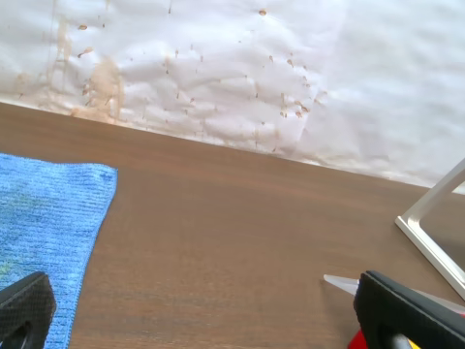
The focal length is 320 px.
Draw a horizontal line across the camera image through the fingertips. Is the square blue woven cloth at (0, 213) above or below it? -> above
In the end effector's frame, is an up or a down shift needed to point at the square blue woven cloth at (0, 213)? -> down
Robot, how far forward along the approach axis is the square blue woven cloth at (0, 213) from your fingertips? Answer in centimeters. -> 19.8 cm
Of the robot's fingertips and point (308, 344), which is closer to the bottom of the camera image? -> point (308, 344)
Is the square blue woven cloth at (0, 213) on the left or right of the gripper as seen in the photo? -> left
